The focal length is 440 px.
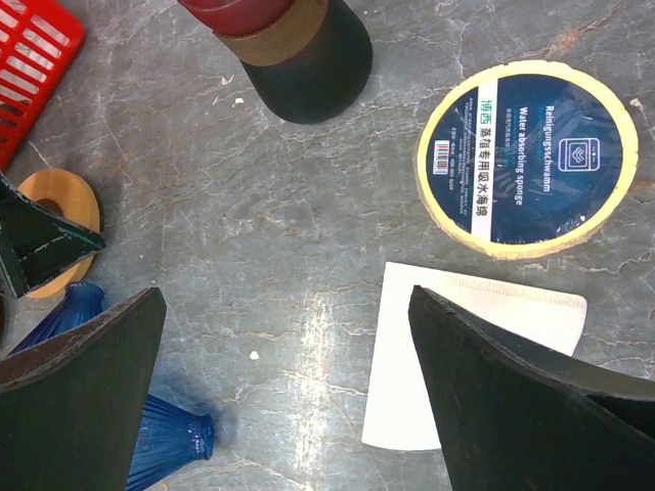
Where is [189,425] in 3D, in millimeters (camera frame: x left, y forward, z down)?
(98, 305, 128)

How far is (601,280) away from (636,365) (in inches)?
1.88

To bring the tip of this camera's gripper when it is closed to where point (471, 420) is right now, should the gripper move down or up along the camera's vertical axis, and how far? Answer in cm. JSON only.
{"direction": "down", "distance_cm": 2.3}

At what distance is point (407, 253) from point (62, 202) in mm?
303

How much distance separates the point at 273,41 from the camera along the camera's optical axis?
242 millimetres

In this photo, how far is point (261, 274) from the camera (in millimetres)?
330

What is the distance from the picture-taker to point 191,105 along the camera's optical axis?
0.37 metres

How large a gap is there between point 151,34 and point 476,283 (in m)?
0.36

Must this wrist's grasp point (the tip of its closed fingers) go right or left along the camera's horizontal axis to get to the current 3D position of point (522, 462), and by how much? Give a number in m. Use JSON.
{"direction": "right", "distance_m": 0.050}

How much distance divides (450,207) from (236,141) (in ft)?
0.60

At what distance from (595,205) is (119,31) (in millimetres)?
428

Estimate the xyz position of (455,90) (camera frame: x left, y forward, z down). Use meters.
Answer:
(-0.074, 0.262, -0.090)

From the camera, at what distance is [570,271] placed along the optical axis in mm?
266

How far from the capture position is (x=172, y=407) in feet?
1.02

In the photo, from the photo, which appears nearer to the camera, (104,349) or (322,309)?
(104,349)

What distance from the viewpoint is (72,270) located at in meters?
0.36

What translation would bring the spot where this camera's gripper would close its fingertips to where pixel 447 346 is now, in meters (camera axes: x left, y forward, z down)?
(-0.046, -0.030, 0.009)

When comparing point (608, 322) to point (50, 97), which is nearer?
point (608, 322)

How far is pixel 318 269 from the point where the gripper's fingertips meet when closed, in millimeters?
168

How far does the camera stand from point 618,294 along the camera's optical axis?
0.26 meters

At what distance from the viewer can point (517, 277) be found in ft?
0.90

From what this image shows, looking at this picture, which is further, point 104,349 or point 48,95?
point 48,95

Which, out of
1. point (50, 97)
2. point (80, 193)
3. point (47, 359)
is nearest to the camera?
point (47, 359)

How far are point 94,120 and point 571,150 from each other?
39.8cm

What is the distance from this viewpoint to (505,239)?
9.52 inches

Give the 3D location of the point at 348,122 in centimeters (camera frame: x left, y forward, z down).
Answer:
(-1.5, 32.3, -9.0)

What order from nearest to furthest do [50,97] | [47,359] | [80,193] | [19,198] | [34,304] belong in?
[47,359] < [19,198] < [80,193] < [34,304] < [50,97]
